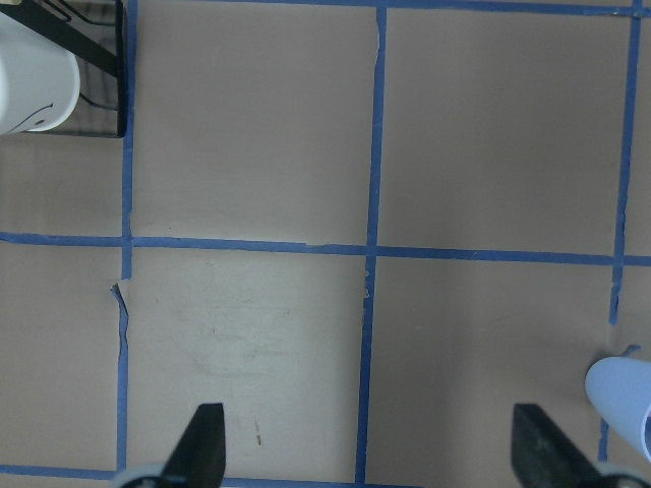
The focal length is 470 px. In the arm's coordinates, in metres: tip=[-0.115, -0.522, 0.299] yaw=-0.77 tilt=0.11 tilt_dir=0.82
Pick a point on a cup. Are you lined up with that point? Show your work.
Cup: at (39, 71)
Spot straight below the gripper: (344, 304)
Gap right in the image ~ -0.218 m
Gap up in the image ~ 0.188 m
Image right, in the arm's axes = (cos(yaw), sin(yaw)) = (cos(-0.77), sin(-0.77)) = (0.718, -0.696)
Image up, in the arm's axes = (-sin(yaw), cos(yaw)) = (0.696, 0.718)
Move = gap right * image right + gap up * image up = -0.218 * (0.718, -0.696) + 0.188 * (0.696, 0.718) = (-0.026, 0.287) m
New position = tip + move = (-0.115, -0.522) + (-0.026, 0.287) = (-0.141, -0.235) m
Length of the move = sqrt((-0.026)**2 + 0.287**2) = 0.288 m
Lined up (within 0.02 m)? 0.288 >= 0.02, so no
